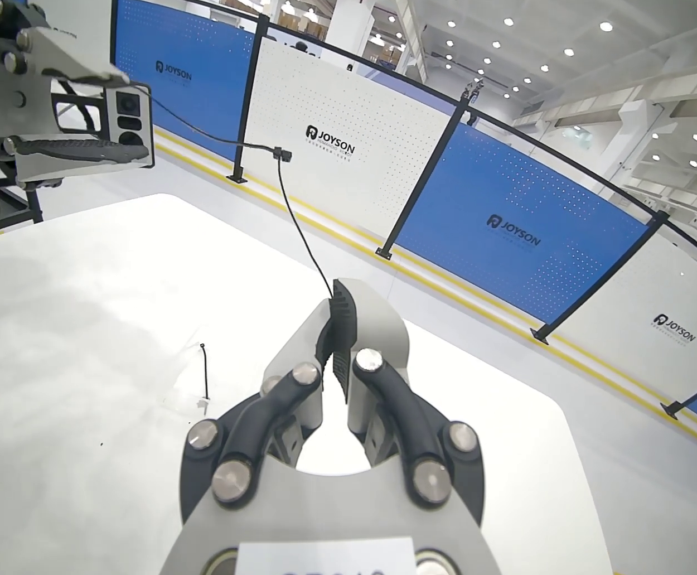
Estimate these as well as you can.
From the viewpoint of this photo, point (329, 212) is 1.563 meters away.
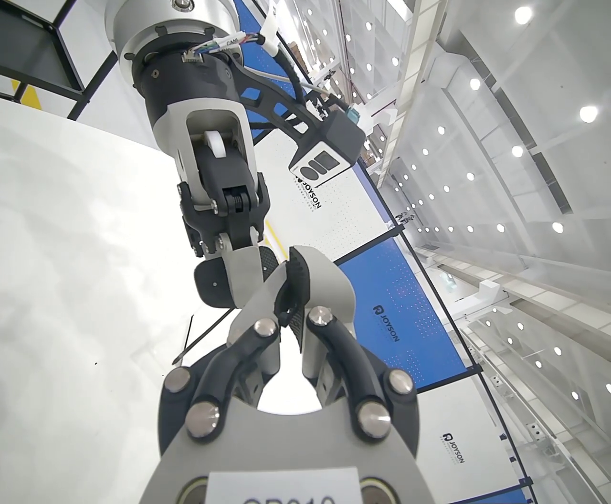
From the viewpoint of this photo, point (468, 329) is 4.608 meters away.
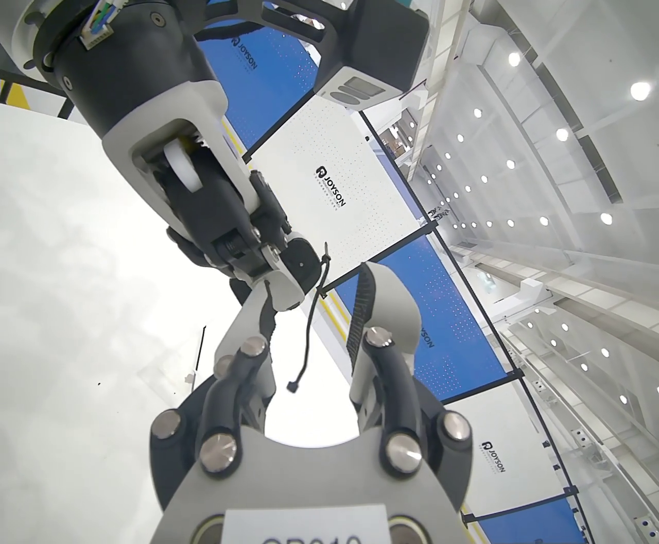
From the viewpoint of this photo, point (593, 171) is 2.854 meters away.
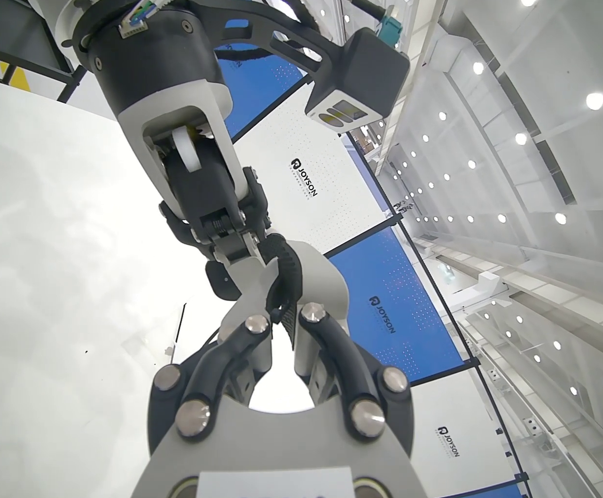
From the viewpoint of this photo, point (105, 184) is 0.325 meters away.
